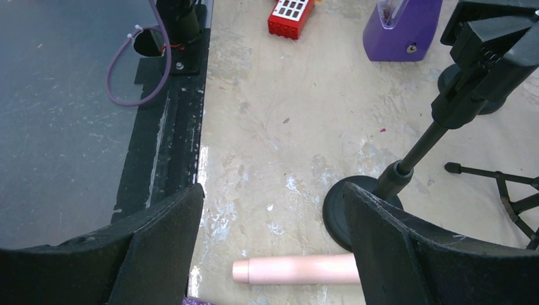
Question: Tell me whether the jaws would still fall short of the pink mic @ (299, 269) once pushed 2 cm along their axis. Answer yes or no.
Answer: Yes

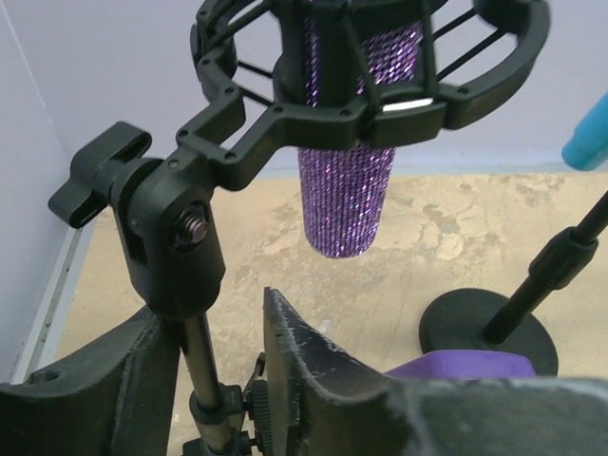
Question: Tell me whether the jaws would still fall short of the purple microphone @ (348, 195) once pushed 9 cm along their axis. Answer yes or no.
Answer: No

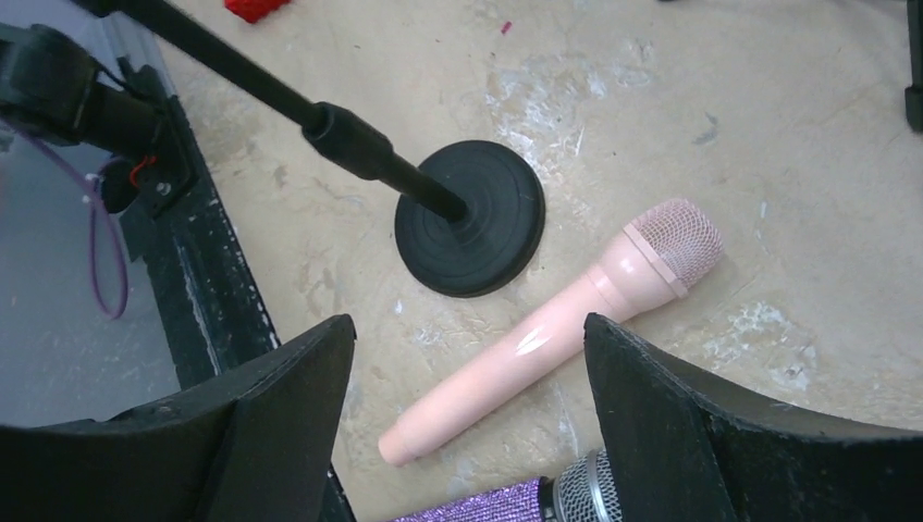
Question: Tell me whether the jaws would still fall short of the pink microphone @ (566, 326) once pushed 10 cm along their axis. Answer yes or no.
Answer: No

